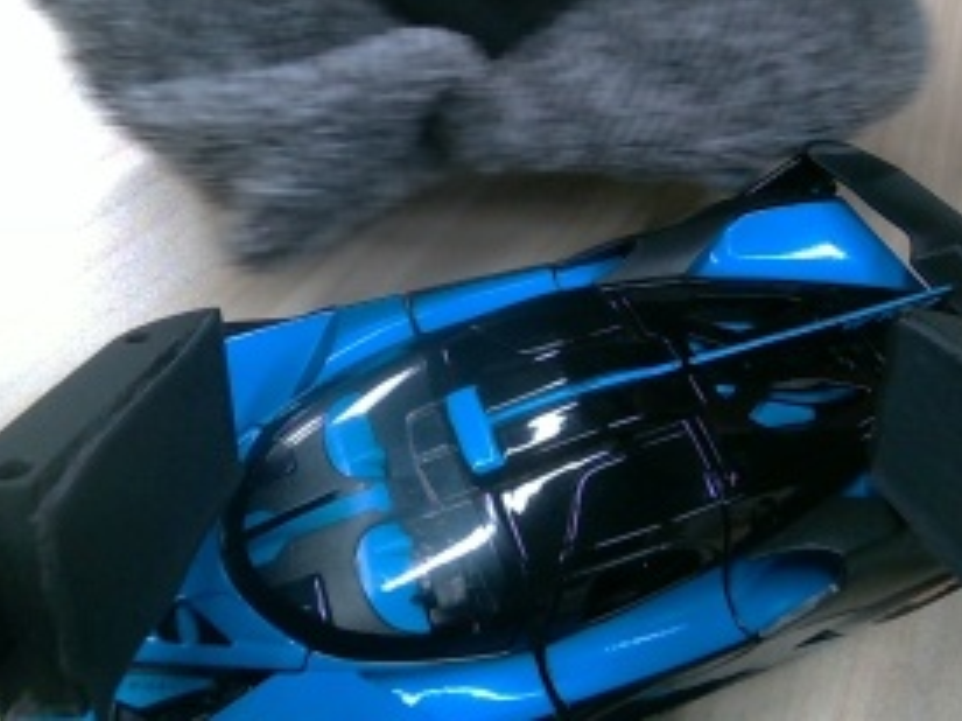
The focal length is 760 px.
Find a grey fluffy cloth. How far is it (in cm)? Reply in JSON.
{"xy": [732, 47], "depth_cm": 12.8}
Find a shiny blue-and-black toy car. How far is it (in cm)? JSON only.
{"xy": [533, 491], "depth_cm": 9.0}
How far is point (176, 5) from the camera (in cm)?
11.7
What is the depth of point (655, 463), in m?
0.09
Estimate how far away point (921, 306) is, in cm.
11.1
